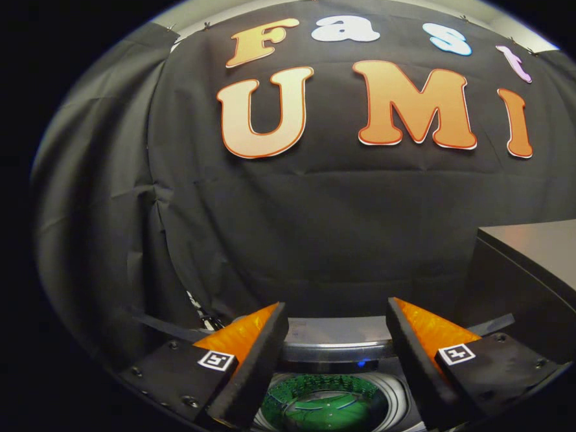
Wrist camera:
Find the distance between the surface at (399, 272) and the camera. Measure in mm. About 568mm
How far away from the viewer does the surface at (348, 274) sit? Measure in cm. About 61.8cm
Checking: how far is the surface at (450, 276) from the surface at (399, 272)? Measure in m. About 0.201m
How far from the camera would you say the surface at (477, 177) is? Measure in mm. About 416mm
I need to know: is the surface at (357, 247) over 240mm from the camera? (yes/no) Yes
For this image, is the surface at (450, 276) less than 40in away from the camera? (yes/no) Yes
